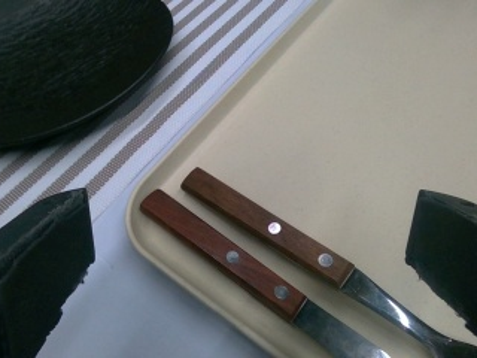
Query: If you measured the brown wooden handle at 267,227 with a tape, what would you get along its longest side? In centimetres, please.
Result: 9.5 centimetres
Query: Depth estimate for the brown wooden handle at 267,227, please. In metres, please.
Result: 0.155 metres
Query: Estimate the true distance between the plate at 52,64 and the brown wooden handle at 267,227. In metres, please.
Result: 0.246 metres
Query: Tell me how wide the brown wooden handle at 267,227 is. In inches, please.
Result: 0.5 inches
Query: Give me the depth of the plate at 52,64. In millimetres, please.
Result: 283 millimetres
